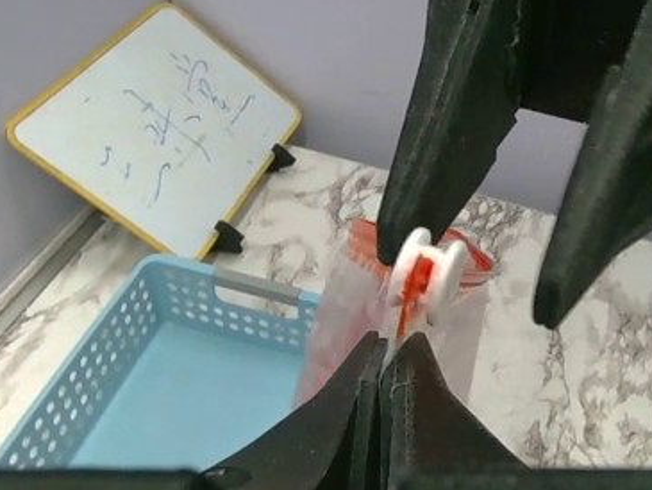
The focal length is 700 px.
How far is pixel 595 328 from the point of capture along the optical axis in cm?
70.5

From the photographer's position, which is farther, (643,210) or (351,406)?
(643,210)

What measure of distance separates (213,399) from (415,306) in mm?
529

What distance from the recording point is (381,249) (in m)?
0.139

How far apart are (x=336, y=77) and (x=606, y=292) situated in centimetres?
41.3

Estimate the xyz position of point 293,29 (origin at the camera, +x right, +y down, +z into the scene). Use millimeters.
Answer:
(-36, -256, 852)

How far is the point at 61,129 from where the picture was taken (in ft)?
2.327

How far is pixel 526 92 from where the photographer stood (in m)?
0.185

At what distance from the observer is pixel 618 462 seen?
59.5 centimetres

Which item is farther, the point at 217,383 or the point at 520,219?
the point at 520,219

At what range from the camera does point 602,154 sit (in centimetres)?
11.8

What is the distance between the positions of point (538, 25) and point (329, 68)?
0.716m

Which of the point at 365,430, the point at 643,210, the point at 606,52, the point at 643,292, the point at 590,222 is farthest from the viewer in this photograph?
the point at 643,292

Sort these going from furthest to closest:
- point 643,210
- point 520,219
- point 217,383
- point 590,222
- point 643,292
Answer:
point 520,219 > point 643,292 > point 217,383 > point 643,210 > point 590,222

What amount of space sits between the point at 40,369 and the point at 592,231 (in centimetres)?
63.3

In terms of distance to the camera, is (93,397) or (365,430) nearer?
(365,430)

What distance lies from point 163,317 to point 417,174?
0.581 m

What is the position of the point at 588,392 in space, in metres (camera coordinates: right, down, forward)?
(0.254, 0.143, 0.648)

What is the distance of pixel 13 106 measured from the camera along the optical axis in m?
0.688

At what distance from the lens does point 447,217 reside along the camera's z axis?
15.3cm

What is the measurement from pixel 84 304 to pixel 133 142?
0.559 ft

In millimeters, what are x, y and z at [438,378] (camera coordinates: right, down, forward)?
(18, 22, 112)

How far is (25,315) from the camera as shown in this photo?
2.320ft
